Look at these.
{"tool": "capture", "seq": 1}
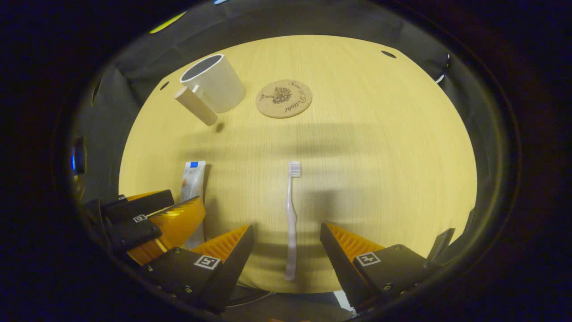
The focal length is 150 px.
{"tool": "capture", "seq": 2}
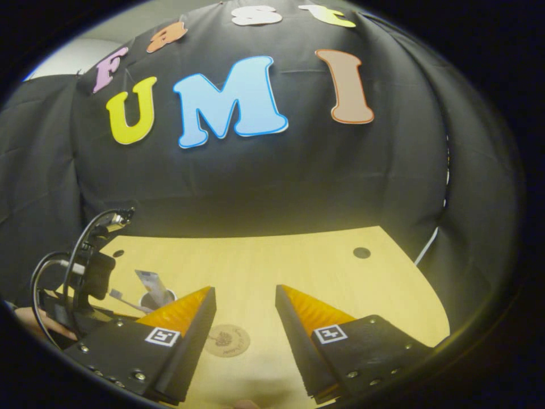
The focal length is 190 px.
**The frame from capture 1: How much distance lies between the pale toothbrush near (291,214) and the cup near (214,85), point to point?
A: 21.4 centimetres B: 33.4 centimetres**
A

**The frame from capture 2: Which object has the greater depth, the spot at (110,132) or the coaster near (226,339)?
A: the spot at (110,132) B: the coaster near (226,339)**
A

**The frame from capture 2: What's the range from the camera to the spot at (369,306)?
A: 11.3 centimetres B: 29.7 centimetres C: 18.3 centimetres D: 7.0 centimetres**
B

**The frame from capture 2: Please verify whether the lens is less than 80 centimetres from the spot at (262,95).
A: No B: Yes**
B

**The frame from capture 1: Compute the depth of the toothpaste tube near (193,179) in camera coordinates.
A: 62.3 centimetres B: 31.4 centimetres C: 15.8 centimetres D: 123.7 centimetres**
C

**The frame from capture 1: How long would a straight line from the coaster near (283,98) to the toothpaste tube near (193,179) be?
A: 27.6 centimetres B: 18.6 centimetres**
B

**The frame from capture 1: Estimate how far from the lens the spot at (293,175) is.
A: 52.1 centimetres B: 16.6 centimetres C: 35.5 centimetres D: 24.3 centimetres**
B

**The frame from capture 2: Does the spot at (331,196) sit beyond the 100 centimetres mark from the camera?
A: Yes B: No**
B

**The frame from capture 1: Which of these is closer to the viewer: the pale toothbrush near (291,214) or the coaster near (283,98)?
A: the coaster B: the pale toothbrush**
B

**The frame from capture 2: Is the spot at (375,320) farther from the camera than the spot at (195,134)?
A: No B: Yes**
A

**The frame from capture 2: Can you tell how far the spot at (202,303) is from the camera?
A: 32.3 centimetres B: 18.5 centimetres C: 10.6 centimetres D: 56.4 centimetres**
C

